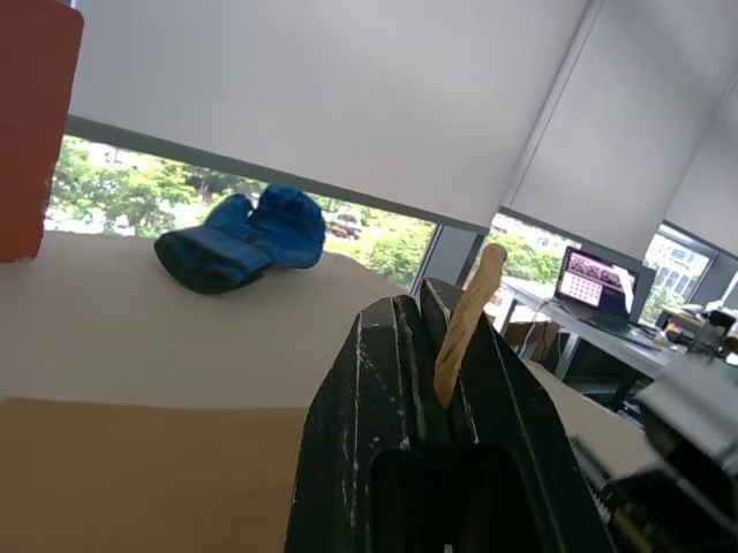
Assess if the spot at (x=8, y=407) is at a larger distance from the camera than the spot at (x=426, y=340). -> Yes
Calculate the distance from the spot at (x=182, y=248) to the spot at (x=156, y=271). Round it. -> The distance of the spot at (x=182, y=248) from the spot at (x=156, y=271) is about 4 cm.
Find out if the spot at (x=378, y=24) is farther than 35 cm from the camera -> Yes
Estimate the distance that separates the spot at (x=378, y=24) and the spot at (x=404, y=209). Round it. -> A straight line from the spot at (x=378, y=24) to the spot at (x=404, y=209) would be 40 cm long.
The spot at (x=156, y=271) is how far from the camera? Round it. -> As far as I can tell, the spot at (x=156, y=271) is 51 cm from the camera.
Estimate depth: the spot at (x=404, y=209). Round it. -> The range from the camera to the spot at (x=404, y=209) is 110 cm.
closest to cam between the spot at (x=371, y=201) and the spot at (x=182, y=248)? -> Out of the spot at (x=371, y=201) and the spot at (x=182, y=248), closest to the camera is the spot at (x=182, y=248).
